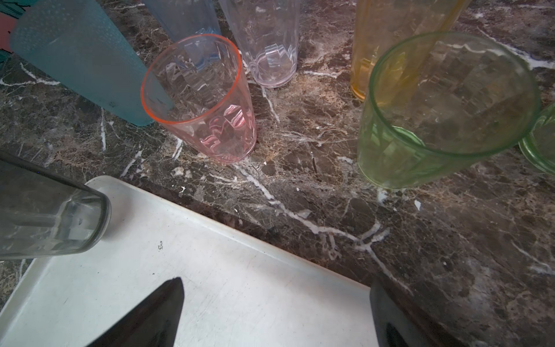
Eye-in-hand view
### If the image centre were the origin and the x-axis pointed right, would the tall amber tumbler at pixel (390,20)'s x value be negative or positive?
positive

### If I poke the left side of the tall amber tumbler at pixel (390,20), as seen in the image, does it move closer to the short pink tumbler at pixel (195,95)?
no

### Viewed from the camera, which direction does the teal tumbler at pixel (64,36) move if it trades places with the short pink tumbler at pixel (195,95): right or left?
right

